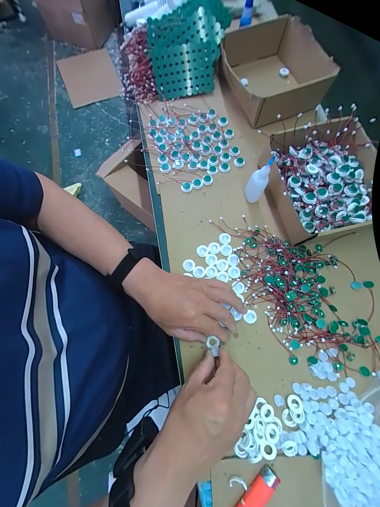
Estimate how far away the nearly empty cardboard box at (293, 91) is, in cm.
43.2
